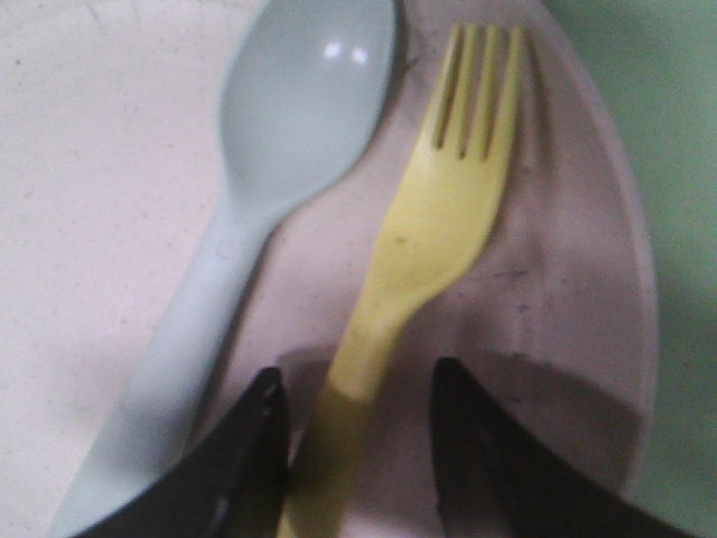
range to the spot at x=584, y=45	12cm.
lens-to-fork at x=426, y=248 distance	11cm.
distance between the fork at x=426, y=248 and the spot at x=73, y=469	10cm.
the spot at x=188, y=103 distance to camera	12cm.
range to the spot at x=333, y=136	12cm.
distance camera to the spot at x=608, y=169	10cm.
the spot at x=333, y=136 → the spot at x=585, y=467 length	9cm.
